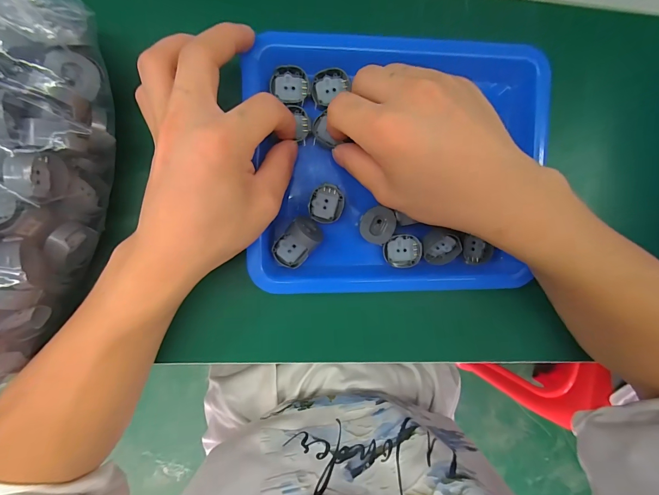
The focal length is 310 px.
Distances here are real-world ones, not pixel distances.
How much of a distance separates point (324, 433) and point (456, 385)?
20.5 centimetres

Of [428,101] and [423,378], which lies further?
[423,378]

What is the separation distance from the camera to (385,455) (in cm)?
25.4

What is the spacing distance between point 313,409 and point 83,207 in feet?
0.818

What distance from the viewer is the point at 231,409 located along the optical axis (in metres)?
0.339

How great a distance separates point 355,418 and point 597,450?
0.588 feet

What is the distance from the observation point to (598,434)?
22.4cm

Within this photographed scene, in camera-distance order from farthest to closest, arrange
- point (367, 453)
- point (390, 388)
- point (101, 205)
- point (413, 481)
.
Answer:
point (390, 388), point (367, 453), point (413, 481), point (101, 205)

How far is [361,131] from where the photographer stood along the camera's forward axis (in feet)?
0.557

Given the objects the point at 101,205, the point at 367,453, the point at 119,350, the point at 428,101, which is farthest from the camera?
the point at 367,453

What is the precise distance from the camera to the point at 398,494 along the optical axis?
0.226m

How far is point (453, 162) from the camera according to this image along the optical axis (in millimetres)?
159

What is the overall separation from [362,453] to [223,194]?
237 mm

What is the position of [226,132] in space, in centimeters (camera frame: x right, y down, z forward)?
(-5.1, -5.7, 15.7)

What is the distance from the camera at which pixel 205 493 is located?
0.696 feet

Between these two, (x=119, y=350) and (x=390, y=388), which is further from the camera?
(x=390, y=388)

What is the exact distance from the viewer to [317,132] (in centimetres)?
23.2

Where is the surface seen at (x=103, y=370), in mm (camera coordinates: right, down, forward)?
(-135, 74, 188)

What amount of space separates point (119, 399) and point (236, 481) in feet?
0.331

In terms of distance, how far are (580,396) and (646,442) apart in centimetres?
54.4

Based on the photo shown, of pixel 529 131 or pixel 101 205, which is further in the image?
pixel 529 131

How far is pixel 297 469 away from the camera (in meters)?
0.247

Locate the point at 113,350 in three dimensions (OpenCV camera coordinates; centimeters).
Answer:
(-12.6, 6.0, 18.3)
